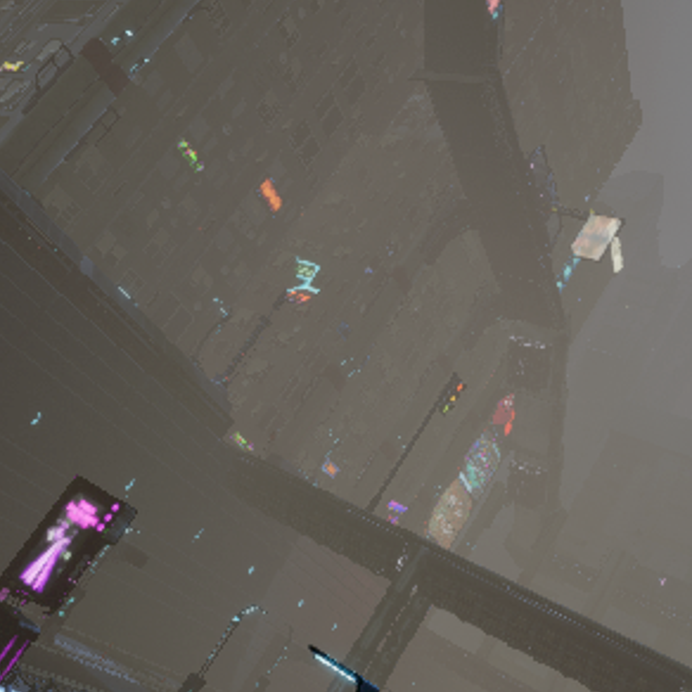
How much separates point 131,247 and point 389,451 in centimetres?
2600

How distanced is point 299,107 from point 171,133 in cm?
1100

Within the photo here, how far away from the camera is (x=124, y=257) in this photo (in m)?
45.8

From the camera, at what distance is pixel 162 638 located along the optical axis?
41065mm

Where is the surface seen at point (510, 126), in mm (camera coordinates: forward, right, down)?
(50818, 10580, -13314)

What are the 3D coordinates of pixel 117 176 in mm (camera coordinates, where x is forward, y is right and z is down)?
(46187, -12788, -8994)

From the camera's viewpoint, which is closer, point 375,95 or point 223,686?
point 223,686

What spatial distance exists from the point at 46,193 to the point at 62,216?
9.13ft

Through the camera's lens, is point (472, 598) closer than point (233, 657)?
Yes

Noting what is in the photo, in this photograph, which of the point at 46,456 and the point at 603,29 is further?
the point at 603,29

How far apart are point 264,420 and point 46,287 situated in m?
27.4

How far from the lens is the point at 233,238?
51600 mm

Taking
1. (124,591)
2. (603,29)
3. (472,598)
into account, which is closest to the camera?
(472,598)

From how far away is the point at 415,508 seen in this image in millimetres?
66873

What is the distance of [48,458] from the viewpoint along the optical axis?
3361 cm

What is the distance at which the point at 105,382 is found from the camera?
3475 centimetres

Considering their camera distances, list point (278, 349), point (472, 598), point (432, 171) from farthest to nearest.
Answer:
point (432, 171), point (278, 349), point (472, 598)

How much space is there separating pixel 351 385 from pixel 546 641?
1526 inches

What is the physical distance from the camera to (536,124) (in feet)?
259

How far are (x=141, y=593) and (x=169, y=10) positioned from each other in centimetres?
2811

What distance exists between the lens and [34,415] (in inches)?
1290

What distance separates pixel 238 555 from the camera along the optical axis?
145ft

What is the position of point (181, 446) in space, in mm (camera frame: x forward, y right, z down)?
(38800, -8322, 5404)
